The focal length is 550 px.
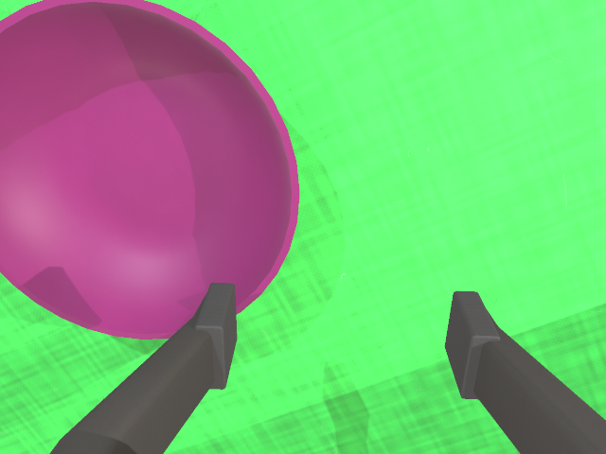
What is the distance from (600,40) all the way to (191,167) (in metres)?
0.172

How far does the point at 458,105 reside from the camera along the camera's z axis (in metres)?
0.224

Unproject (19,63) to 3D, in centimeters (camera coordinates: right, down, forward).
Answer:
(-10.9, -6.3, 21.0)

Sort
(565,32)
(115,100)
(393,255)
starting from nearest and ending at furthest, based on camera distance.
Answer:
1. (565,32)
2. (115,100)
3. (393,255)

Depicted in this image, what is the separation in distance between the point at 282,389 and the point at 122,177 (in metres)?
0.136

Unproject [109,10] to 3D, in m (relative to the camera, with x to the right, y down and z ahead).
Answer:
(-0.068, -0.076, 0.193)

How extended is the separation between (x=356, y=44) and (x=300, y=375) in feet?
0.542

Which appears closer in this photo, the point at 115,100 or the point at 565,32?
the point at 565,32

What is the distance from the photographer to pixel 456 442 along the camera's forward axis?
0.294 m

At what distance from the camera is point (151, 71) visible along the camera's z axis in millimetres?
224

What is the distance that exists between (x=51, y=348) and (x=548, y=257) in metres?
0.254

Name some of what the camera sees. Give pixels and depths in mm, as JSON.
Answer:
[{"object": "bowl", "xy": [136, 166], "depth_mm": 242}]

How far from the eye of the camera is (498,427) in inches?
11.32

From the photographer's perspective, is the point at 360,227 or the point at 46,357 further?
the point at 46,357

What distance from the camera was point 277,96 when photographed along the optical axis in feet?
0.751

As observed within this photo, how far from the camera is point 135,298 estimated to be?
0.815 feet

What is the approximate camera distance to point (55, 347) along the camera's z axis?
0.956ft

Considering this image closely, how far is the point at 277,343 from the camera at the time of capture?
0.913ft
